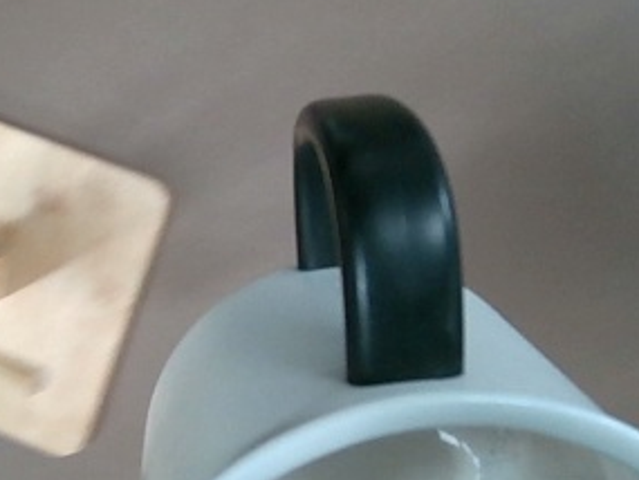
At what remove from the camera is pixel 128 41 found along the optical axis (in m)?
0.45

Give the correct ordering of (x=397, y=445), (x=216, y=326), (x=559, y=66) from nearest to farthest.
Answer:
(x=216, y=326)
(x=397, y=445)
(x=559, y=66)

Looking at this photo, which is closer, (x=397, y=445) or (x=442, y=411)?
(x=442, y=411)

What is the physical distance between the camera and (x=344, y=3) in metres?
0.45

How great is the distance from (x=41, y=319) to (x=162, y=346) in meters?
0.07

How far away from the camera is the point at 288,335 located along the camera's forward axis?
148 mm

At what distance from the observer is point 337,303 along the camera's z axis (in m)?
0.15

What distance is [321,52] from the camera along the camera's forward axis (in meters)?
0.45

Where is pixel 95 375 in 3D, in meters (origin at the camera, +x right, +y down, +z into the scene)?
(-0.121, 0.073, 0.455)

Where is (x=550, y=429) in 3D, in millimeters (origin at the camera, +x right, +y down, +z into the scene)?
(30, 25, 119)

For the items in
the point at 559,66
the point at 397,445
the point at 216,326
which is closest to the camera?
the point at 216,326

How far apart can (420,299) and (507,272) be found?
0.34m

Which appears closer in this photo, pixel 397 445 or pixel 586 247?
pixel 397 445

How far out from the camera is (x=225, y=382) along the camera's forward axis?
0.14m

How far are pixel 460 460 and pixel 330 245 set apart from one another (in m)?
0.07

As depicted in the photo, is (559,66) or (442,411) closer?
(442,411)

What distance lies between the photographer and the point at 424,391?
11.7 centimetres

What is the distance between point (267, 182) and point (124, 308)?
0.10 metres

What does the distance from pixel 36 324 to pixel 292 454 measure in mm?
371

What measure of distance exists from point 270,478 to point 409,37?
360 mm

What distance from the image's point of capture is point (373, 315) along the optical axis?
0.389ft

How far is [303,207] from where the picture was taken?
16.4 cm

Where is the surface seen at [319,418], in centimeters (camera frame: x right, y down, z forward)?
(0.0, 2.3, 11.5)
